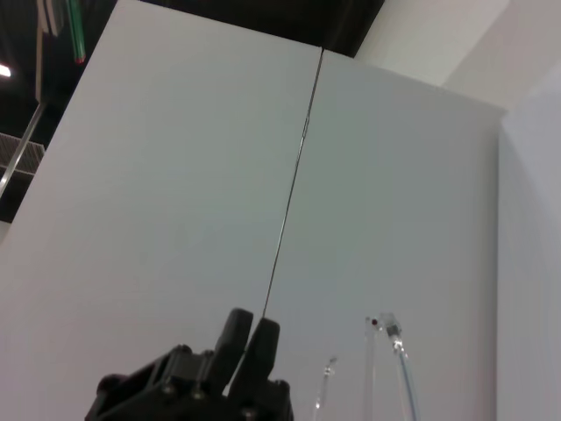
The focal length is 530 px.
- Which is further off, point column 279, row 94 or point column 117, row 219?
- point column 279, row 94
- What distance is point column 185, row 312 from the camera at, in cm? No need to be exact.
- 71 cm
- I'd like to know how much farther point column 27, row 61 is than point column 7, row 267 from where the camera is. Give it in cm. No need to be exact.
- 314 cm
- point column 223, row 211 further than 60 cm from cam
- yes
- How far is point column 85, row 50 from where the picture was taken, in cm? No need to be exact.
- 383 cm
